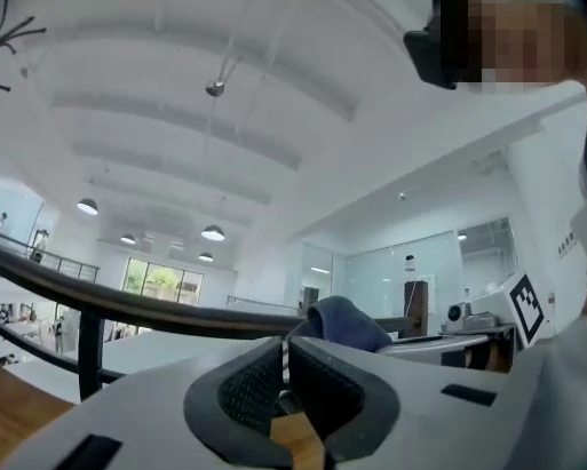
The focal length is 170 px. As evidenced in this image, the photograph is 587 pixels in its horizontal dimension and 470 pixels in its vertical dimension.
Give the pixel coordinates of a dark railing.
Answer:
(90, 301)

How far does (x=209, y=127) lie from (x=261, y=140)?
110.5 cm

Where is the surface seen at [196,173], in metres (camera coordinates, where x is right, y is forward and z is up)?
(-2.582, 4.198, 1.721)

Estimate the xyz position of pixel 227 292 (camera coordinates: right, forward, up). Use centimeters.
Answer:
(-263.8, 631.2, -224.7)

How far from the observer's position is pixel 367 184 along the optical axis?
2.396 metres

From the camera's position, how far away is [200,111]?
109.71 inches

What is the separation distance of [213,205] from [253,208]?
131.9 centimetres

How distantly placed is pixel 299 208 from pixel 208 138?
253.5 centimetres

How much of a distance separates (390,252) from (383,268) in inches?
17.66

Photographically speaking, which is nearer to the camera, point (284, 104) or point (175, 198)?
point (284, 104)

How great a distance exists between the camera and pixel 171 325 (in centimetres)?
32.8

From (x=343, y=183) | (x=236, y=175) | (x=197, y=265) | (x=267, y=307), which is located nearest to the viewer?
(x=267, y=307)

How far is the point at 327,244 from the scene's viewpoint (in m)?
4.925

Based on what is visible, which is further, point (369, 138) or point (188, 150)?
point (188, 150)

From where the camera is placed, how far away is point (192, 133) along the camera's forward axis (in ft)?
10.340

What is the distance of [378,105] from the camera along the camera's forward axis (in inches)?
99.54

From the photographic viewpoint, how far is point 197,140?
331.9cm

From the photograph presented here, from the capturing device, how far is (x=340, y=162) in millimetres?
3094
